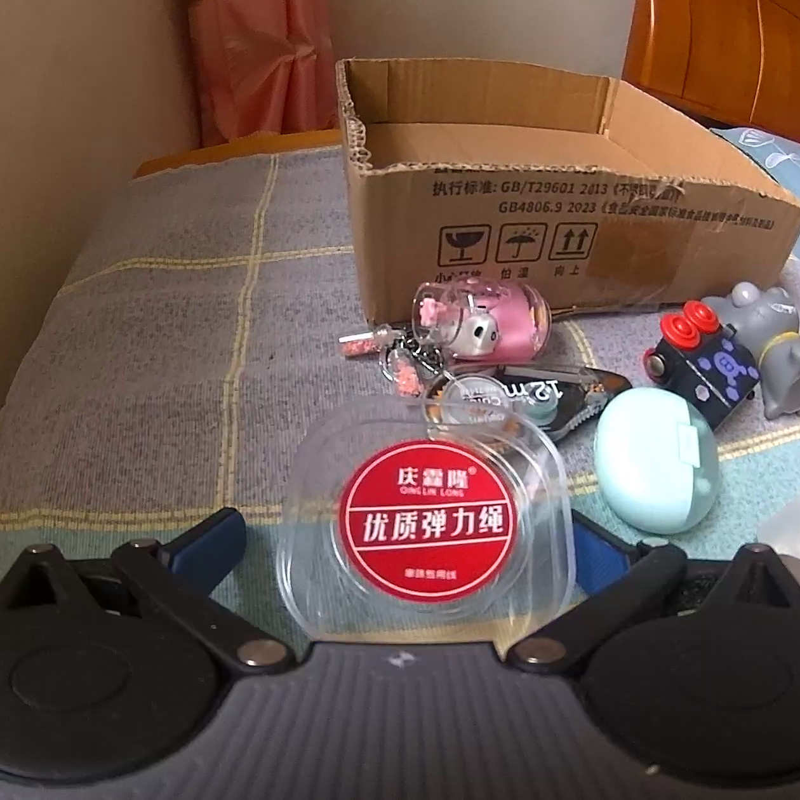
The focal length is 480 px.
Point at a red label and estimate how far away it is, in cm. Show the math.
Pixel: (425, 514)
Edge pixels: (340, 521), (516, 521)
Span in pixels = 516 - 340 = 176 px
Actual span ≈ 4.5 cm
Distance = focal length · actual span / span in pixels = 480 · 4.5 / 176 = 12.3 cm
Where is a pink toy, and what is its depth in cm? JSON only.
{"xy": [478, 319], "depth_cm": 17.6}
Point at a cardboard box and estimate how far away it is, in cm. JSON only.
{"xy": [573, 185], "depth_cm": 16.0}
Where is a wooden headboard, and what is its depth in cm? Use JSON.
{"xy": [686, 56], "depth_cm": 70.2}
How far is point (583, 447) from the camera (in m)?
0.17
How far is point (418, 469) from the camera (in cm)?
12.6
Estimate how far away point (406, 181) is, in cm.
15.1
